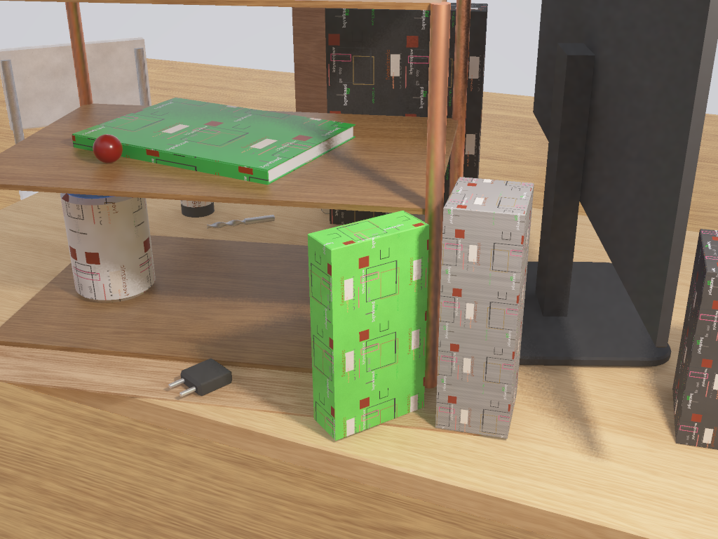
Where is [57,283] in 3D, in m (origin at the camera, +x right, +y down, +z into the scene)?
(-0.344, 0.016, 1.012)

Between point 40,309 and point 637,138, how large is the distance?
63.9 cm

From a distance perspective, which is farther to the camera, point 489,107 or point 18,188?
point 489,107

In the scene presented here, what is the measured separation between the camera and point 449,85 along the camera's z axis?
108.0cm

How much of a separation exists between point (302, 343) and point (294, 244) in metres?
0.262

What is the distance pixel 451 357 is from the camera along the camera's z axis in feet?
2.400

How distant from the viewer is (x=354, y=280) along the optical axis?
0.696 m

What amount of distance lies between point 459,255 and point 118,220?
40.9cm

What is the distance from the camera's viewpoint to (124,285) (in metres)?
0.960

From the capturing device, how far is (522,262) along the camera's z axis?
2.247 feet

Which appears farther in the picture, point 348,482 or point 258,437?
point 348,482

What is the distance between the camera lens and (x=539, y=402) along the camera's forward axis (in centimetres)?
80.4

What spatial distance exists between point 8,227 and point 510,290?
769 millimetres

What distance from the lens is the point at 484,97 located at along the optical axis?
5.326 m

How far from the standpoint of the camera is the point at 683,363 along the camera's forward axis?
0.754m

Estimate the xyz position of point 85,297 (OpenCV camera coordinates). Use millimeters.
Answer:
(-299, 30, 968)

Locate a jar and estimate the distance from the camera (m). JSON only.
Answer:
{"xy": [109, 245], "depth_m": 0.935}

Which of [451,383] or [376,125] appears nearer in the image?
[451,383]
